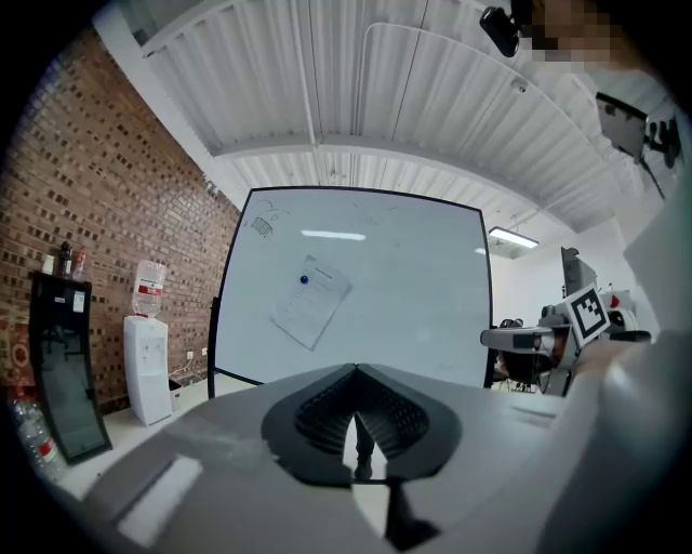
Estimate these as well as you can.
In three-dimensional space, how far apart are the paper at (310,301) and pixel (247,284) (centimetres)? 29.0
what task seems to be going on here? it looks like a gripper is being moved toward a whiteboard, maybe to handle what's stuck on it.
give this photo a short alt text gripper facing a whiteboard in a brick-walled room
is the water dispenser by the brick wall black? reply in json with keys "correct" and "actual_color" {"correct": false, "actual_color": "white"}
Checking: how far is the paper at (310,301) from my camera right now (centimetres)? 59.0
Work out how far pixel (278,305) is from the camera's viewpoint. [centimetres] 59.3
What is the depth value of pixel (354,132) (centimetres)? 125.5
